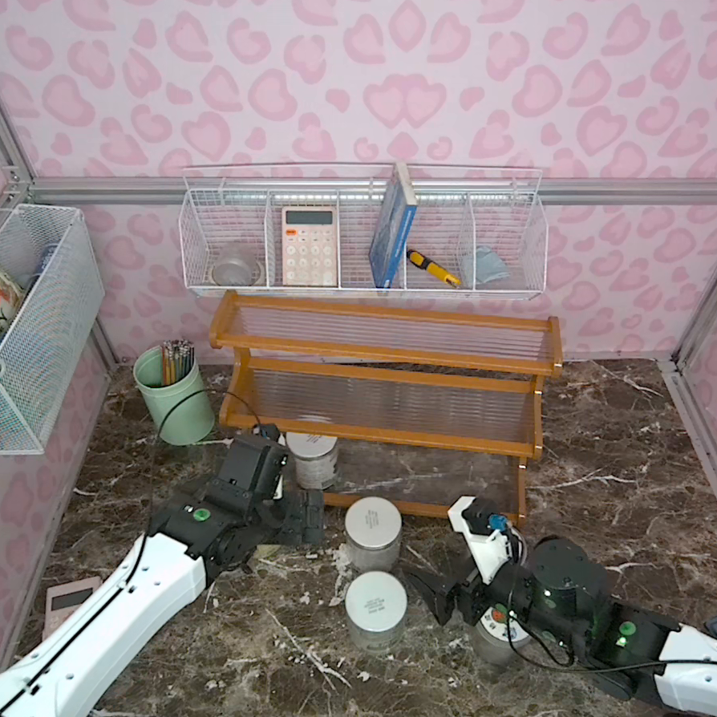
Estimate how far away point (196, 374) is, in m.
1.026
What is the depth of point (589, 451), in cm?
108.8
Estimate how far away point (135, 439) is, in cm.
111.1
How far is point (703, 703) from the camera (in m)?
0.532
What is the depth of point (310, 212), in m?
0.959
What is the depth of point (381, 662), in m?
0.854
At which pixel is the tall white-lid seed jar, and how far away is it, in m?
(374, 524), 0.881 m
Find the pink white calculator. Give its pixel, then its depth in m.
(309, 236), 0.956 m
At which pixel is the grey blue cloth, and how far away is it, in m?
(489, 267), 1.025 m
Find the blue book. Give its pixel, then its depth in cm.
(394, 227), 88.7 cm
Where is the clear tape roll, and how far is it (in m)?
(231, 271), 0.980 m
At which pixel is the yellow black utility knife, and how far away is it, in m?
(415, 257), 1.000 m
